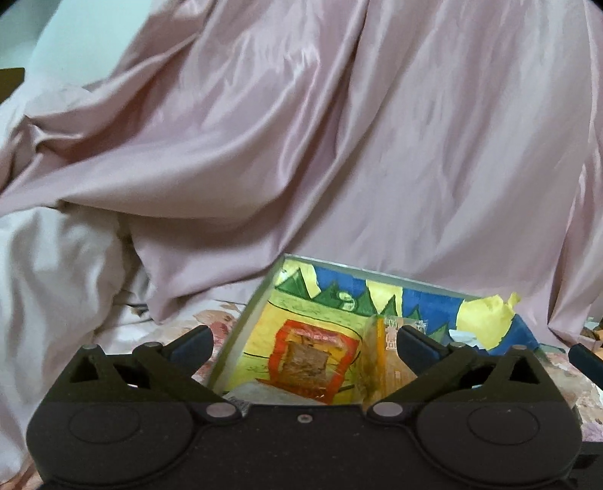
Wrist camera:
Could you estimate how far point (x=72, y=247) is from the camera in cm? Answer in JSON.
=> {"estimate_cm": 19.9}
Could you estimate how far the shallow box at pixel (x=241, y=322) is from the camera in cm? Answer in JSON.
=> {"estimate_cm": 24.5}
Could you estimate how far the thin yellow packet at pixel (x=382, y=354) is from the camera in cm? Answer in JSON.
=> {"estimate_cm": 19.2}
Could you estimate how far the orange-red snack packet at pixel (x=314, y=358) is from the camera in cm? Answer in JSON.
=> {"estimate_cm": 21.0}
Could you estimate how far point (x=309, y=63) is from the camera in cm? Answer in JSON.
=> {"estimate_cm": 31.7}
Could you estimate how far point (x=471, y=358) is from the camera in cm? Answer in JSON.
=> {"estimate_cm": 7.6}
